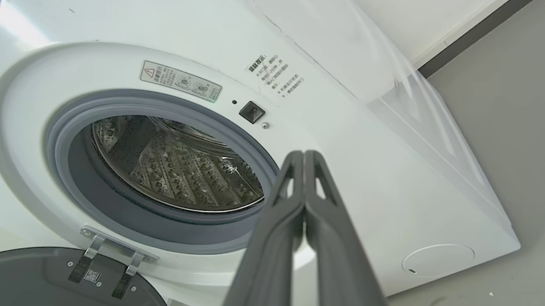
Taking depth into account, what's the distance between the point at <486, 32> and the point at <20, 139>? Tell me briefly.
Around 102.7 cm, point to point.

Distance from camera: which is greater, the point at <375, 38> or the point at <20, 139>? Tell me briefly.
The point at <375, 38>, it's more distant.

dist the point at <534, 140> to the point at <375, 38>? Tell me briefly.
Best guess: 36.3 cm.

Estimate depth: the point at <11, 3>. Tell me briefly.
That's 27.7 cm.

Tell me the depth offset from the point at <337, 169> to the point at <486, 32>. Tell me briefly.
Looks like 40.5 cm.

